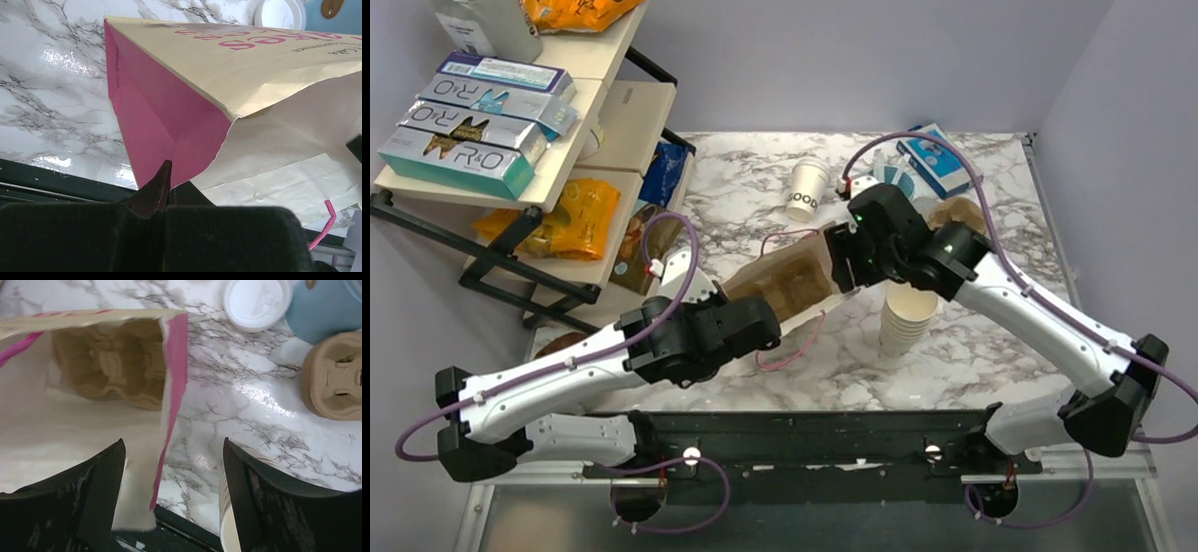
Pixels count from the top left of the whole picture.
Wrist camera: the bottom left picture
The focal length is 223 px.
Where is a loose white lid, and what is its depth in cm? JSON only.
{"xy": [257, 302], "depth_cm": 31.9}
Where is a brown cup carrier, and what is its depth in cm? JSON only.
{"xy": [113, 359], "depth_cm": 28.5}
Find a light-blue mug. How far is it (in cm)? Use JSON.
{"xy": [328, 308], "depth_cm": 24.8}
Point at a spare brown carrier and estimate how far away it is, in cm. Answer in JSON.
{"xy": [336, 381], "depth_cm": 30.3}
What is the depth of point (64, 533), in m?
0.072
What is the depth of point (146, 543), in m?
0.403
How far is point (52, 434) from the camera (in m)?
0.229
